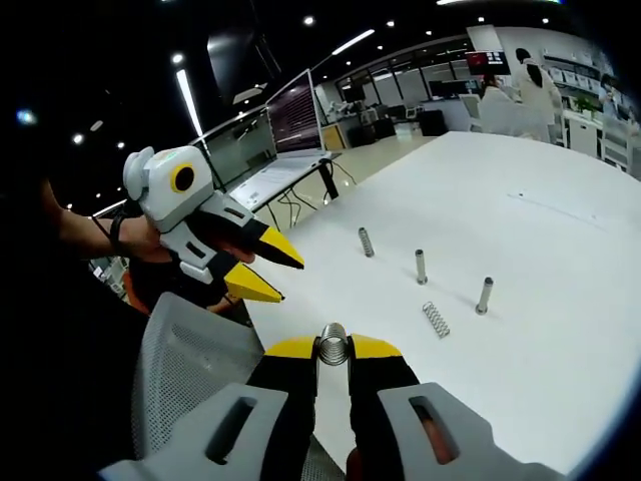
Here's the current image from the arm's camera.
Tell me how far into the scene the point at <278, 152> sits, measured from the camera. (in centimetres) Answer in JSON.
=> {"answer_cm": 74.2}
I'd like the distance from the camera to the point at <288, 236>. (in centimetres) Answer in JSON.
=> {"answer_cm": 56.9}
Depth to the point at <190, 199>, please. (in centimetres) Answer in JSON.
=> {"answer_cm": 16.9}
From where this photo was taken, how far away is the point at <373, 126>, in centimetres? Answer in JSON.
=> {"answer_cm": 447.2}
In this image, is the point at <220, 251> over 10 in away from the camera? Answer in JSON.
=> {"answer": false}
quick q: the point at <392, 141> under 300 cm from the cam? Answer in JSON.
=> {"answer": false}
